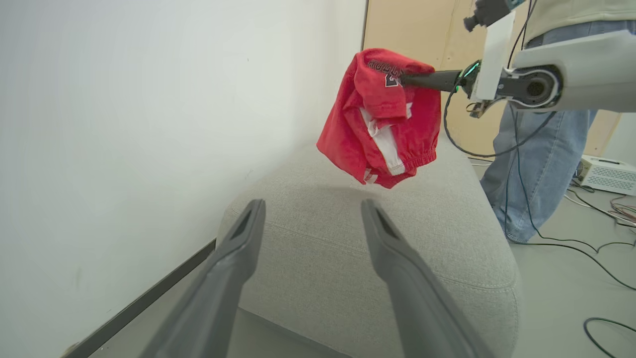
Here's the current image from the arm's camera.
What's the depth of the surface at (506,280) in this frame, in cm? The distance from the camera to the surface at (506,280) is 32.3 centimeters.
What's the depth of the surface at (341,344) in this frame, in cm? The distance from the camera to the surface at (341,344) is 41.7 centimeters.
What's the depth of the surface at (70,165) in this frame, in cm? The distance from the camera to the surface at (70,165) is 42.2 centimeters.
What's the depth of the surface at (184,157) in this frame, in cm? The distance from the camera to the surface at (184,157) is 63.2 centimeters.
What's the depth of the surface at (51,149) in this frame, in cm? The distance from the camera to the surface at (51,149) is 39.5 centimeters.
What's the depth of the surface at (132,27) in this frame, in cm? The distance from the camera to the surface at (132,27) is 46.5 centimeters.
